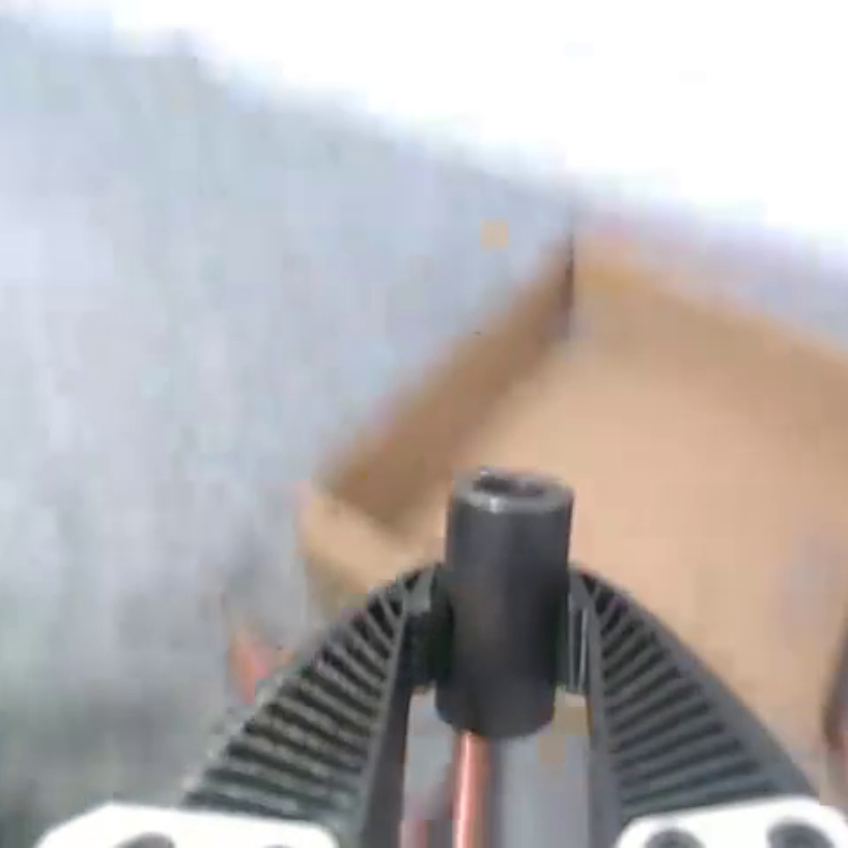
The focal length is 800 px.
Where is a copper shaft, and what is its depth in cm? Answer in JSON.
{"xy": [476, 778], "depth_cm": 19.4}
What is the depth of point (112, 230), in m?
0.347
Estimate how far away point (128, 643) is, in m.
0.226
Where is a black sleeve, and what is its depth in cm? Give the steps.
Position in the image: (506, 592)
Opposite edges: (450, 603), (568, 607)
Span in the image = √((568 - 450)² + (607 - 603)²) = 118 px
True span ≈ 1.8 cm
Depth = focal length × true span / span in the image = 800 × 1.8 / 118 = 12.2 cm
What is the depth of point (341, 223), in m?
0.363
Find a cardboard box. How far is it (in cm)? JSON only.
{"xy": [714, 444], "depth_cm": 28.3}
